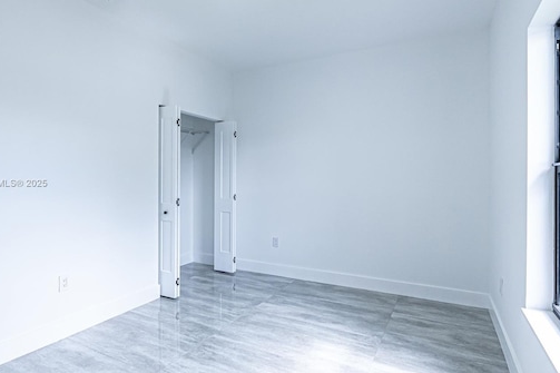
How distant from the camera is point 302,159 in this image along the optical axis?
443 centimetres

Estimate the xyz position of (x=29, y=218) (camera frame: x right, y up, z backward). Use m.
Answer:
(-1.88, -0.24, -2.47)

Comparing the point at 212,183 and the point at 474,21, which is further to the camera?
the point at 212,183

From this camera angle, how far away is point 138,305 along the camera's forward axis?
338cm

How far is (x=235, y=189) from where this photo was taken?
4769mm

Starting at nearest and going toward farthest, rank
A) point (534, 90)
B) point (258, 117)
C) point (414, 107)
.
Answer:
point (534, 90), point (414, 107), point (258, 117)

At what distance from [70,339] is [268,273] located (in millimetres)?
2499

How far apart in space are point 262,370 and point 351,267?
6.95ft

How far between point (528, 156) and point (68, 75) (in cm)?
329

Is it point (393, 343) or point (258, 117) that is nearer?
point (393, 343)

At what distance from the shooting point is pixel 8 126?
92.6 inches

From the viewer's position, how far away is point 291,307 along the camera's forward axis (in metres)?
3.46

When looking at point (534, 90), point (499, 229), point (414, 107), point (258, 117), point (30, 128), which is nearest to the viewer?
point (534, 90)

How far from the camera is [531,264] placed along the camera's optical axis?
6.39 feet

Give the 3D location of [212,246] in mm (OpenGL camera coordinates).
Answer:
(-1046, -913, -5201)

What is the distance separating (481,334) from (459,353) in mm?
467

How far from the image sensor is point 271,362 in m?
2.39

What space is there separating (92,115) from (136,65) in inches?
29.3

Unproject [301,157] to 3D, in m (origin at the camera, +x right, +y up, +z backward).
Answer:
(0.26, 0.37, -4.44)

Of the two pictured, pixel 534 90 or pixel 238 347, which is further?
pixel 238 347

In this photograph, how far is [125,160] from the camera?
10.7ft

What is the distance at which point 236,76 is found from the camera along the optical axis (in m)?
4.86

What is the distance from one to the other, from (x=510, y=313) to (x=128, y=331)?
2895 mm
